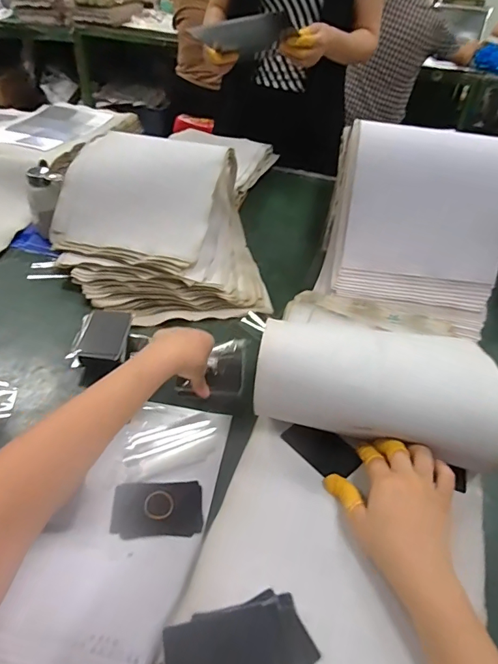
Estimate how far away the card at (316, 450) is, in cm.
48.6
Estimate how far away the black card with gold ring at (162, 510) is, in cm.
47.1
